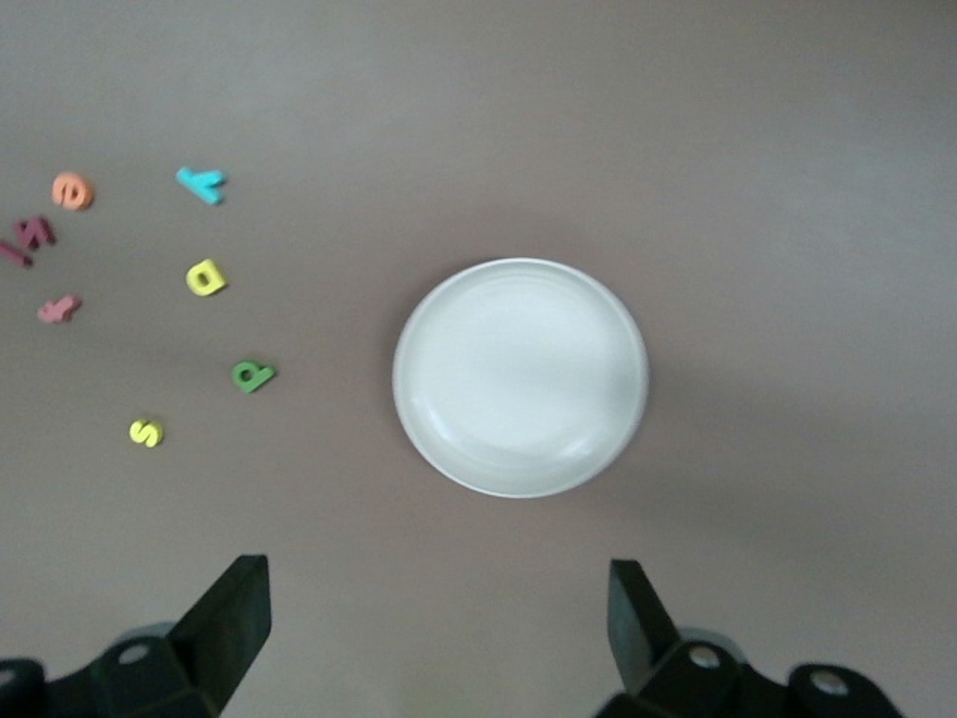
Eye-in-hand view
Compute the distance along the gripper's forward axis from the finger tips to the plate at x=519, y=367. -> About 31.9 centimetres along the axis.
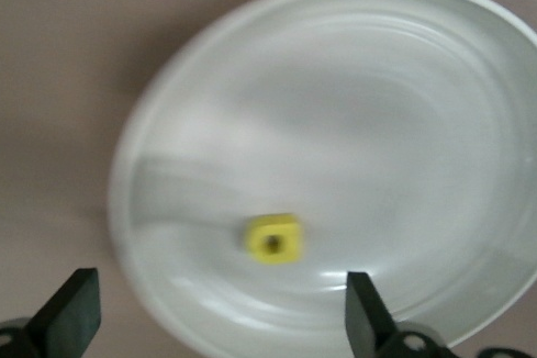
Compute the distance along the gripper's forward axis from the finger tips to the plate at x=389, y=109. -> About 2.9 centimetres along the axis.
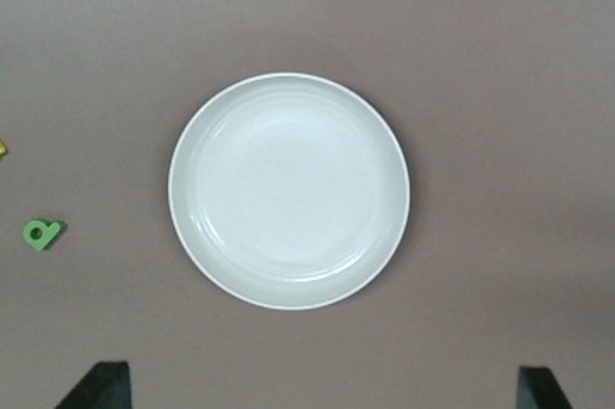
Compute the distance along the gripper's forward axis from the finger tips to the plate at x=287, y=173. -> About 39.6 centimetres along the axis.
